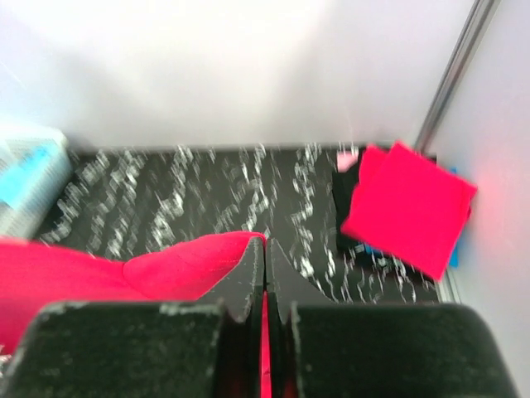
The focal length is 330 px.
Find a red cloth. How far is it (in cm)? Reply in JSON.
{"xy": [409, 211], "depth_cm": 64.4}
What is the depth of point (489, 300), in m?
0.57
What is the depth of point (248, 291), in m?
0.09
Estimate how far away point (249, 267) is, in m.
0.10
